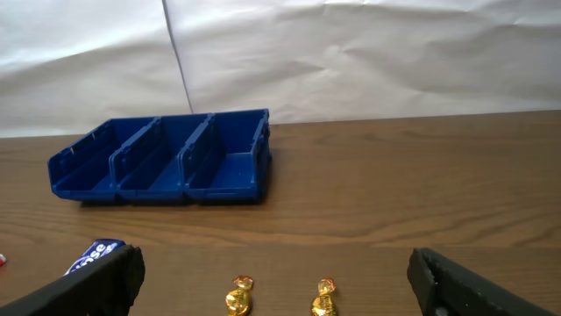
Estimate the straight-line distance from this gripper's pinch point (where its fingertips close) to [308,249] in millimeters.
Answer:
229

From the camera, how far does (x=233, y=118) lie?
19.36 inches

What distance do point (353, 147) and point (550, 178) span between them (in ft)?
0.866

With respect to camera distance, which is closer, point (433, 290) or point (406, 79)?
point (433, 290)

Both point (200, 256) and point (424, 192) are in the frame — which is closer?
point (200, 256)

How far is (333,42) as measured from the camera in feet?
1.699

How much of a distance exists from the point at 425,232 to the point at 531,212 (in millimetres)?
130

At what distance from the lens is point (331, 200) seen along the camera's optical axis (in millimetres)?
384

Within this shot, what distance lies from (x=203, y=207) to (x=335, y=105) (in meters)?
0.333

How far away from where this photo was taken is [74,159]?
42.9 centimetres

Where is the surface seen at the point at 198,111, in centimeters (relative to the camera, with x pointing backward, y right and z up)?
(-62.1, -17.4, 10.6)

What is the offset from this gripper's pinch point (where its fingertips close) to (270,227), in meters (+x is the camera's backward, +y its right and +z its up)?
(-0.251, -0.011, -0.051)

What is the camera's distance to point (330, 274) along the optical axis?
0.286m

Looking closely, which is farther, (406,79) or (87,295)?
(406,79)

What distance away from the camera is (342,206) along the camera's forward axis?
0.371 meters

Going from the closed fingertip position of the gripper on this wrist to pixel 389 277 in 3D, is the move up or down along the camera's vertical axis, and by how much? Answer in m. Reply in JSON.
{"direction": "down", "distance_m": 0.082}

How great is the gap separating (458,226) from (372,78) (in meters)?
0.319

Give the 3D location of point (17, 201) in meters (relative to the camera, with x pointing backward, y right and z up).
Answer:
(-0.463, -0.424, -0.066)

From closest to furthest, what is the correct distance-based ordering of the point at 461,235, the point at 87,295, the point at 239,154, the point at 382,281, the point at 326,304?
the point at 87,295 → the point at 326,304 → the point at 382,281 → the point at 461,235 → the point at 239,154

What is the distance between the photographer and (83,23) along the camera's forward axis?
555mm

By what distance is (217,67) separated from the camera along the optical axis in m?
0.566

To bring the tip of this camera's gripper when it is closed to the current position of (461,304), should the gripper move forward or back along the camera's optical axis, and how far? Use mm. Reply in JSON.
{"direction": "back", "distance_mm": 26}

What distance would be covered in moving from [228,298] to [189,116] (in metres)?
0.330

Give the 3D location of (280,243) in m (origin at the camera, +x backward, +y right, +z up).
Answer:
(-0.328, 0.002, -0.094)

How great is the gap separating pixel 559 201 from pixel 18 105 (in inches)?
40.70

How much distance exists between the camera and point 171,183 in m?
0.456

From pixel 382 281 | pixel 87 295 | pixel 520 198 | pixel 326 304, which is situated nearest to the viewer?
pixel 87 295
